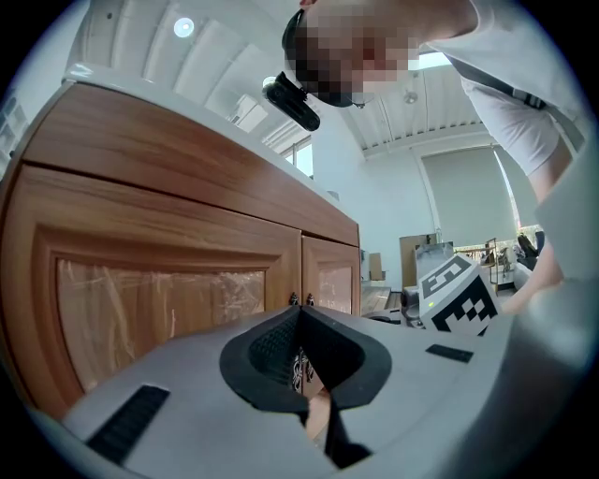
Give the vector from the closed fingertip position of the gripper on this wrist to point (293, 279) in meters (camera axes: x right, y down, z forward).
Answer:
(-0.018, 0.009, 0.098)

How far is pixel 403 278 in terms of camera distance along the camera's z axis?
232.2cm

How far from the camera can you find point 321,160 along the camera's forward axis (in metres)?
3.985

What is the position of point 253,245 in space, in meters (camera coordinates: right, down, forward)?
(-0.055, 0.009, 0.162)

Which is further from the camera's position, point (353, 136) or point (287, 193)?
point (353, 136)

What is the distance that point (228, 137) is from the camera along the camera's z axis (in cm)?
13.9

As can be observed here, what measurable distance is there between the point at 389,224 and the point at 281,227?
3198 millimetres

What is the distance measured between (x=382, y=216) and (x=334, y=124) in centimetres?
212.2

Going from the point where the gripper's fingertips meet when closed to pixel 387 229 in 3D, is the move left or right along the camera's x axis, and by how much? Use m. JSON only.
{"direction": "right", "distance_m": 1.877}

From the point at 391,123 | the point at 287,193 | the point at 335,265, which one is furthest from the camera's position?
the point at 391,123

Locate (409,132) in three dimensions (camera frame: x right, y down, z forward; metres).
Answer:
(2.576, -2.492, 2.333)

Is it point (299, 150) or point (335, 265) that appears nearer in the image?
point (335, 265)

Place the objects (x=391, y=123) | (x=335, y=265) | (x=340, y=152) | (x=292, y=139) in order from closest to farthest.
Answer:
1. (x=335, y=265)
2. (x=391, y=123)
3. (x=340, y=152)
4. (x=292, y=139)

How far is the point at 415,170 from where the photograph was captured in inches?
95.81

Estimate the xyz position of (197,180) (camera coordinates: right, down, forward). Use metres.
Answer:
(-0.101, -0.058, 0.117)

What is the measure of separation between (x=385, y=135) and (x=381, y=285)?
134.09 inches

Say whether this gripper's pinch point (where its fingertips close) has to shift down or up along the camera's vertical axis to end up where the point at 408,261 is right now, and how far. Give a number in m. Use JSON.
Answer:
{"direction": "down", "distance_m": 0.402}

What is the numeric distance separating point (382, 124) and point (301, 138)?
146.56 inches

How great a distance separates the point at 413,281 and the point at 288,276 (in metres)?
3.036

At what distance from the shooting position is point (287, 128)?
188.45 inches

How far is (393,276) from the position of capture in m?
2.522

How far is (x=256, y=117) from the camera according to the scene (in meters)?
4.547

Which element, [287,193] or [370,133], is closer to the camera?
[287,193]

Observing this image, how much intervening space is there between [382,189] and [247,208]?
3.517 meters

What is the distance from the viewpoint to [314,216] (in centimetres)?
26.1

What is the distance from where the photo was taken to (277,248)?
7.46 inches

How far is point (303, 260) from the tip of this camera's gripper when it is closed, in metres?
0.120
